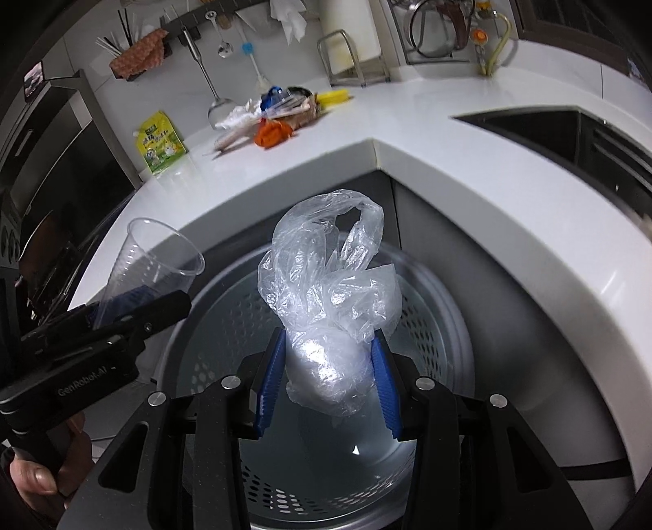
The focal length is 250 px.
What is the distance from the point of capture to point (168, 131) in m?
0.534

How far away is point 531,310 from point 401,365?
0.118 m

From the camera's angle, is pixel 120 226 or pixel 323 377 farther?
pixel 120 226

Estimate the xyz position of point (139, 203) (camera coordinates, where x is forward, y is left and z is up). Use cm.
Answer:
(40.3, 39.7, 15.7)

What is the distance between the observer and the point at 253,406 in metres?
0.068

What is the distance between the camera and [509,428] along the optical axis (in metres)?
0.049

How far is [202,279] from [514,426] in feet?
0.956

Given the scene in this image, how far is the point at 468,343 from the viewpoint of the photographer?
136mm

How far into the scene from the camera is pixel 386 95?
1.129ft

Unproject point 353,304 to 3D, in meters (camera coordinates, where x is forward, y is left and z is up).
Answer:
(0.119, -0.013, -0.013)

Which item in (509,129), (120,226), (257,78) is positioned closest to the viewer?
(509,129)

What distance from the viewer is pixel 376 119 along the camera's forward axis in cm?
24.7

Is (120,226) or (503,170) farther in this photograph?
(120,226)

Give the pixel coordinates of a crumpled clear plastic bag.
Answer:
(330, 293)

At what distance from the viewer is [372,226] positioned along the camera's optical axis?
0.142m

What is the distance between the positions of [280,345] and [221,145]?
359 mm

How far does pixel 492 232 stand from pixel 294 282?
118mm

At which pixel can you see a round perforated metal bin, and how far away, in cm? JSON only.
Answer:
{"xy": [427, 326], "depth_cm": 19.0}

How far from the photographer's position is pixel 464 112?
8.37 inches
